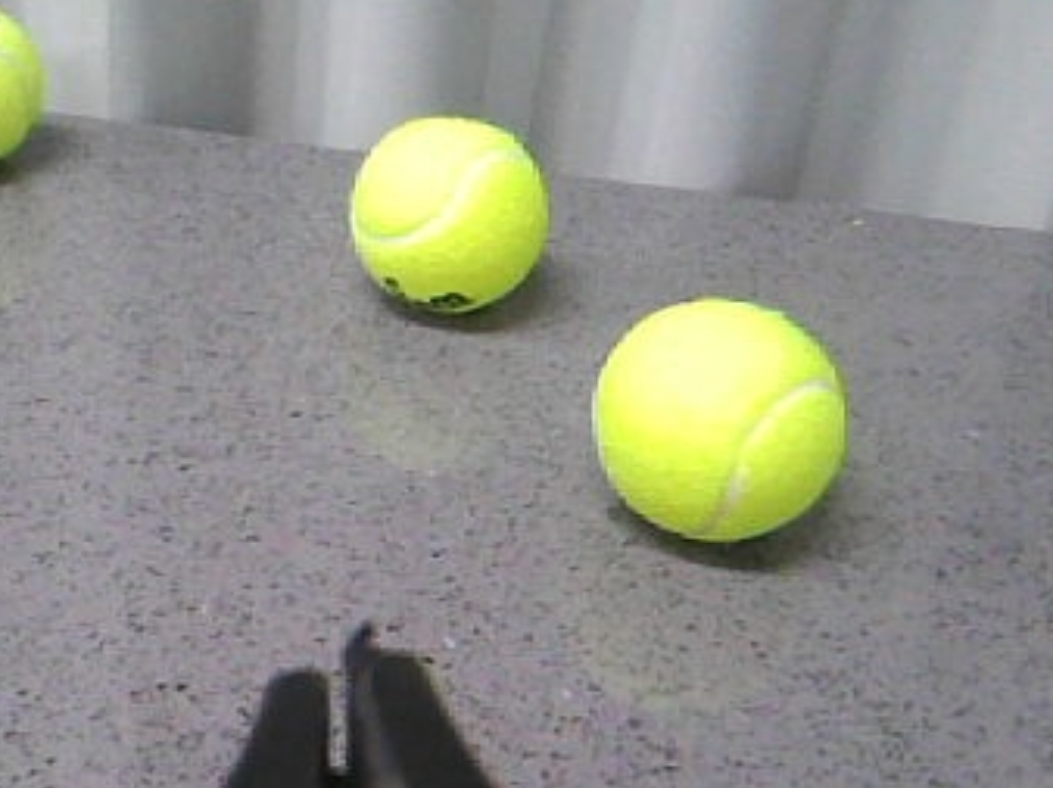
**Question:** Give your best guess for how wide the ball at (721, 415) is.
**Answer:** 6.5 cm.

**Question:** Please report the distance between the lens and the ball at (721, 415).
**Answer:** 39.6 cm.

